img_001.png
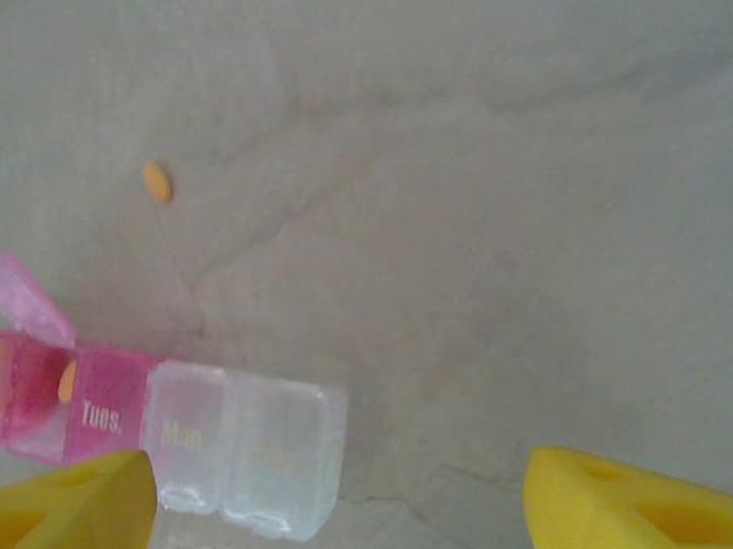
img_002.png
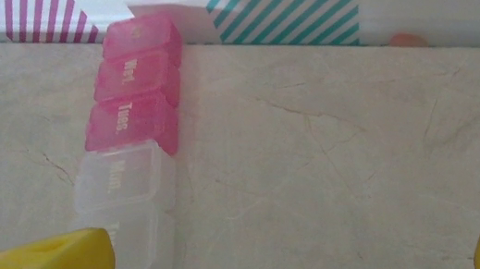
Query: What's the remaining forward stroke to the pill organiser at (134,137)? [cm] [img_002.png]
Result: 8.0 centimetres.
